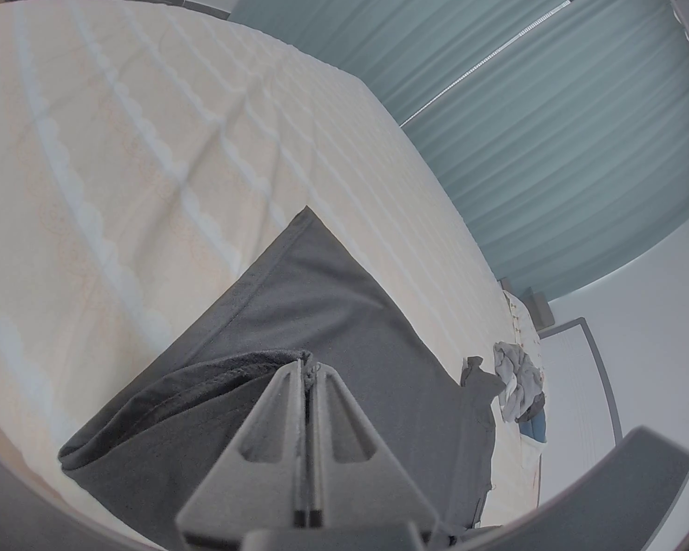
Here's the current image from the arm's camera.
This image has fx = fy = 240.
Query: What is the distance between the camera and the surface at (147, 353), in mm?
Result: Looks like 106 millimetres.
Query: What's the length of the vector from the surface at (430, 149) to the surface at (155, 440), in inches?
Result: It comes to 66.0 inches.
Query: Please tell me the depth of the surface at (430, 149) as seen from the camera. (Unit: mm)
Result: It's 1372 millimetres away.
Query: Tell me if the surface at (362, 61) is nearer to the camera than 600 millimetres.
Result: No
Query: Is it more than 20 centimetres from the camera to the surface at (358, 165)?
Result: Yes
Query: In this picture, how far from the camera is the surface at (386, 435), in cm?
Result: I'd say 22.1 centimetres.
